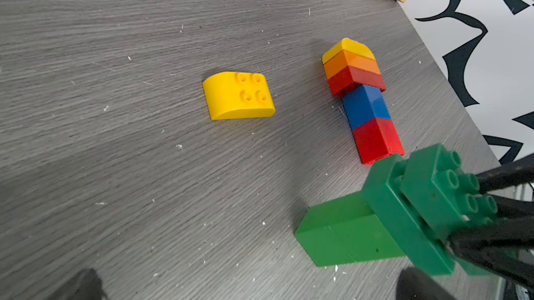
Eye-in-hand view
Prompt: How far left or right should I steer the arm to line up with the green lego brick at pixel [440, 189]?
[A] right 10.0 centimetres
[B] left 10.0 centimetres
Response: [A] right 10.0 centimetres

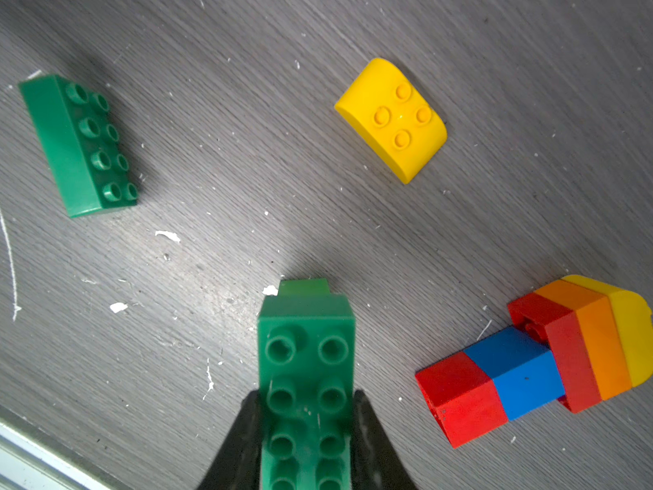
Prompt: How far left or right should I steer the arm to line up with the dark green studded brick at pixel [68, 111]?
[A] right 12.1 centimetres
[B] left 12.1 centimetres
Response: [B] left 12.1 centimetres

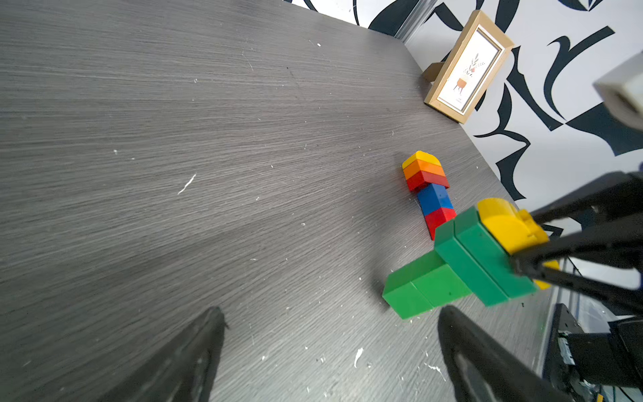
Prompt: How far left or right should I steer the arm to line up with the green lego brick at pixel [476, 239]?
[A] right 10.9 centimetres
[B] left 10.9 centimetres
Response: [A] right 10.9 centimetres

